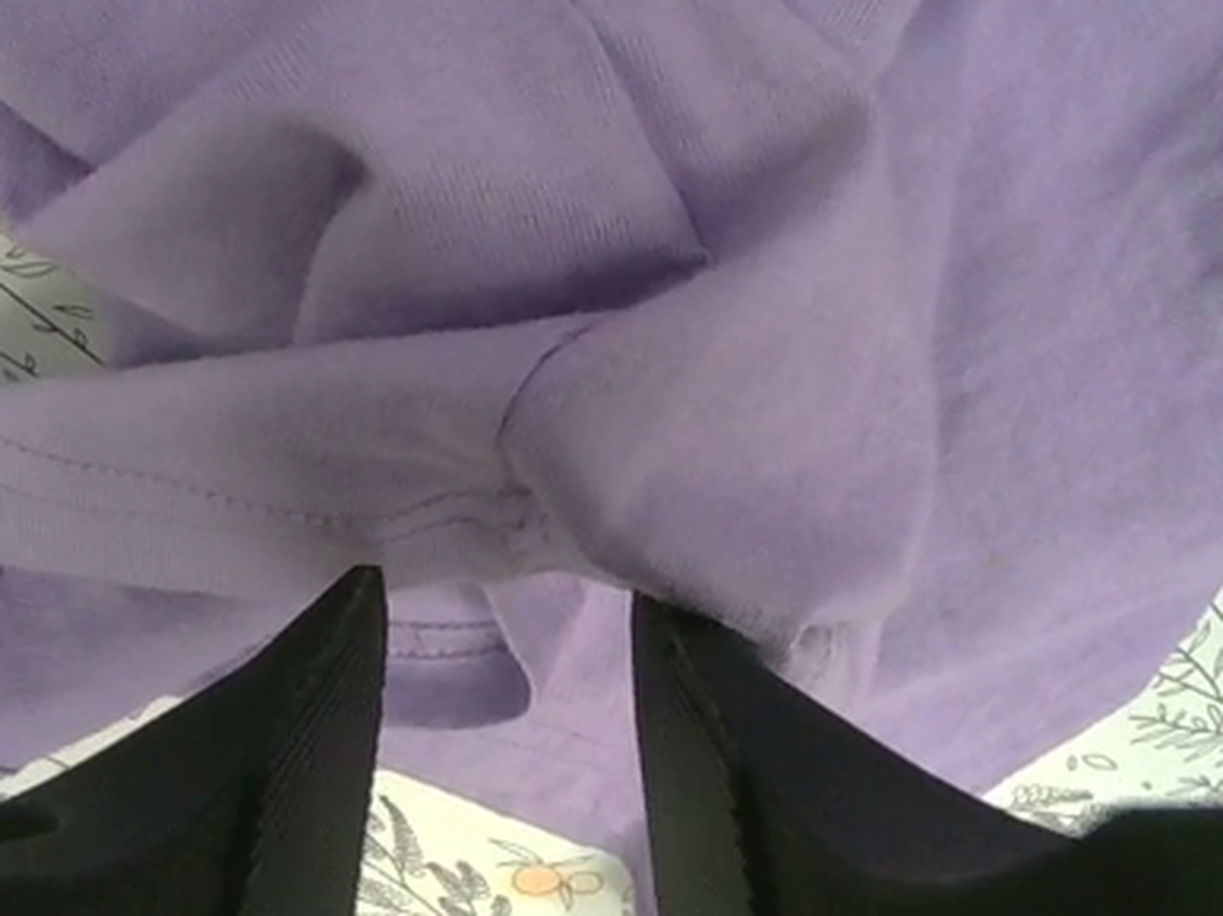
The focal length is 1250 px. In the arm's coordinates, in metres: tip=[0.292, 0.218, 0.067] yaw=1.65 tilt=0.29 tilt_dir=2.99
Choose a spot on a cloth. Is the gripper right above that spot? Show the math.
Cloth: pixel (763, 146)
Going straight down, the gripper lands at: (486, 361)
Offset right in the picture ≈ 0.023 m
Offset up in the picture ≈ 0.058 m
Picture right, in the arm's axes = (cos(yaw), sin(yaw)) = (cos(1.65), sin(1.65)) = (-0.079, 0.997)
Picture up, in the arm's axes = (-sin(yaw), cos(yaw)) = (-0.997, -0.079)
Move = offset right × picture right + offset up × picture up = 0.023 × (-0.079, 0.997) + 0.058 × (-0.997, -0.079) = (-0.060, 0.018) m
Target = tip + move = (0.292, 0.218) + (-0.060, 0.018) = (0.232, 0.236) m
Length of the move = √((-0.060)² + 0.018²) = 0.063 m
Lined up (within 0.02 m)? 0.063 ≥ 0.02, so no
